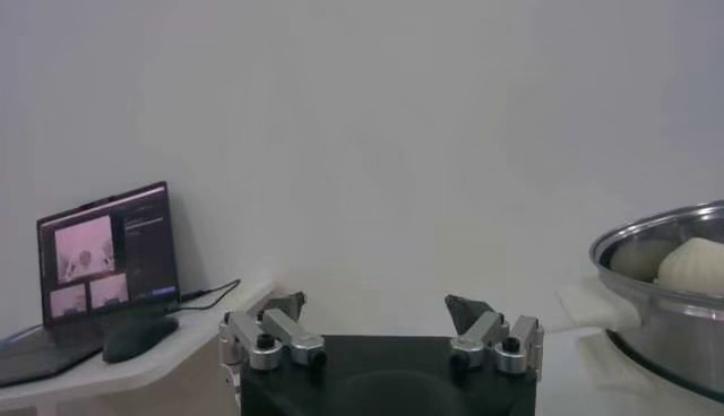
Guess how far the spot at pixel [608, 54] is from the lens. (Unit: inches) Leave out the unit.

23.5

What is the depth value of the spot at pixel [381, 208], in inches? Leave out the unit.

27.4

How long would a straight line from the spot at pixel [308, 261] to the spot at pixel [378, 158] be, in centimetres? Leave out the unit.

24.3

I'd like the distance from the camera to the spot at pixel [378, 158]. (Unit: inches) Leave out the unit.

27.1

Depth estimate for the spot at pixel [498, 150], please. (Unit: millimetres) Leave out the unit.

646

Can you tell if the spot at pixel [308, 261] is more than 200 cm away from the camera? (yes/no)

No.

